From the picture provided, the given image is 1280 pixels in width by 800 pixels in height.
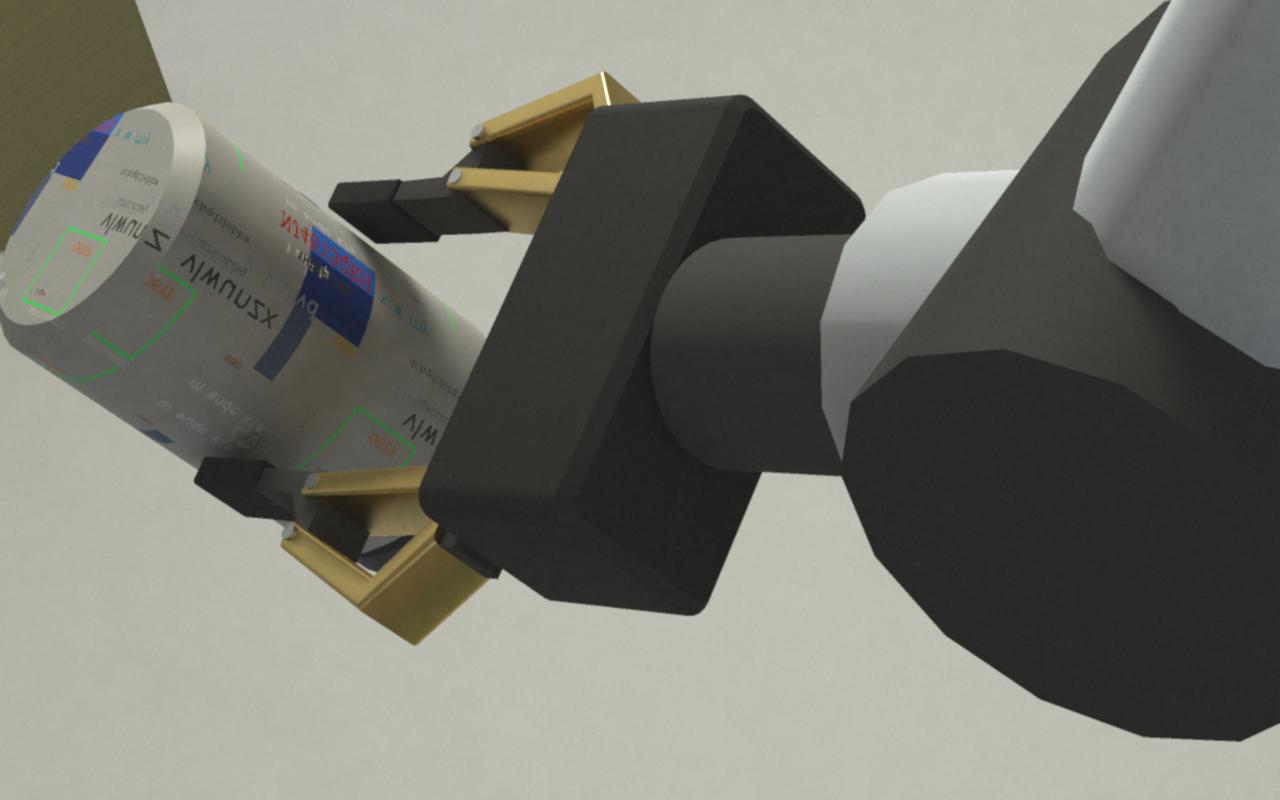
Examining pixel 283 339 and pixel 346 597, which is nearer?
pixel 346 597

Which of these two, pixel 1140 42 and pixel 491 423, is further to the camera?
pixel 491 423

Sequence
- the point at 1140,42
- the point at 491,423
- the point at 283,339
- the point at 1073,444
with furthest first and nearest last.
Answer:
the point at 283,339 → the point at 491,423 → the point at 1140,42 → the point at 1073,444

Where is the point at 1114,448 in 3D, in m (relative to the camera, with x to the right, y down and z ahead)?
(0.088, 0.009, 0.533)

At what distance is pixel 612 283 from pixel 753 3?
7.635 feet

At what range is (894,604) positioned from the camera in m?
2.38

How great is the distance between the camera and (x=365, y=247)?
82.9cm

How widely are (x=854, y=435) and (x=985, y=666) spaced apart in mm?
1771

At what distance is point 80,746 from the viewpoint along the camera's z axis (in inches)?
95.34

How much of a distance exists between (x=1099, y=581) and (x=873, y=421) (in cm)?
5.4

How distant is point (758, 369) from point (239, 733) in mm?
1813

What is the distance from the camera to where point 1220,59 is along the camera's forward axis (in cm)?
50.1

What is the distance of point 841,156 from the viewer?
2789 millimetres

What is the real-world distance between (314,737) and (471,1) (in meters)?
0.99

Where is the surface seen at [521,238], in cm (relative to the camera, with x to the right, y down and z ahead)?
(-11.5, -15.7, 278.4)

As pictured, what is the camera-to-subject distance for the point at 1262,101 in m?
0.49

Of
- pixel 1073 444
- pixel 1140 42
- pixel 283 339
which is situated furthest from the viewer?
pixel 283 339

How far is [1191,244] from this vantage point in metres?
0.52

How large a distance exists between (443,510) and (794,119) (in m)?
2.18

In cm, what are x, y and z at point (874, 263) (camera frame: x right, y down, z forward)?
(5.0, -2.9, 61.2)

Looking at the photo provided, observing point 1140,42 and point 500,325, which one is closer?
point 1140,42

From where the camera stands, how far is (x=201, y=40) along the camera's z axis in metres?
3.10

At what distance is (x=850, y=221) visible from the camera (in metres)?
0.72
